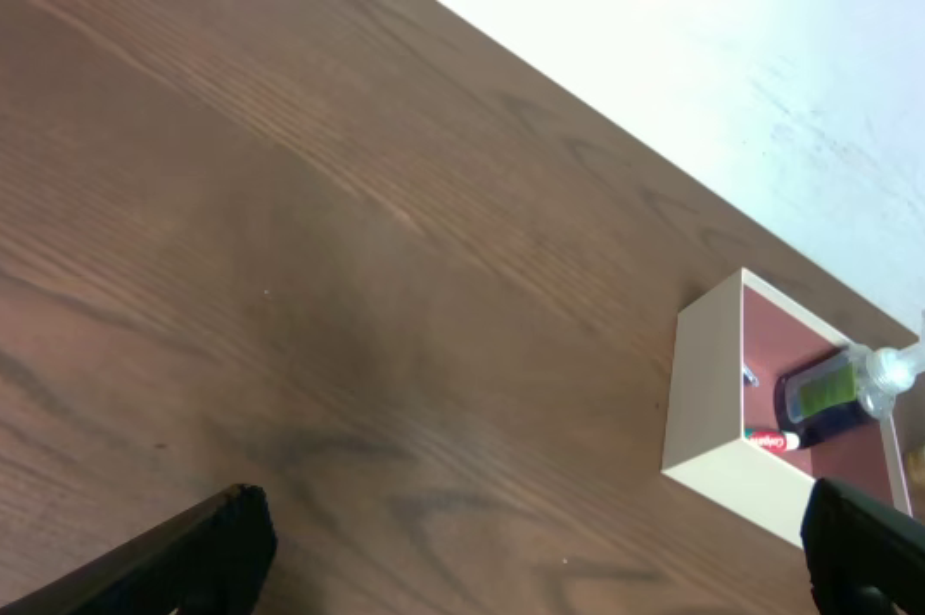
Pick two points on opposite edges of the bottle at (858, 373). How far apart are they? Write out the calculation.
Physical span: about 7.0 cm
Opposite edges: (847, 347), (879, 418)
Span in the image = sqrt((879 - 847)^2 + (418 - 347)^2) = 78 px
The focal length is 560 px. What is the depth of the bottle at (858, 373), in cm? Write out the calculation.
Depth = focal length * physical span / span in the image = 560 * 7.0 / 78 = 50.3 cm
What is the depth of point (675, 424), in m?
0.494
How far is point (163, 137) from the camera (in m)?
0.405
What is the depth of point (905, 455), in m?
0.673
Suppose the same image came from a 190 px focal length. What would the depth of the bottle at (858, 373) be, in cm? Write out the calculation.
Depth = focal length * physical span / span in the image = 190 * 7.0 / 78 = 17.1 cm
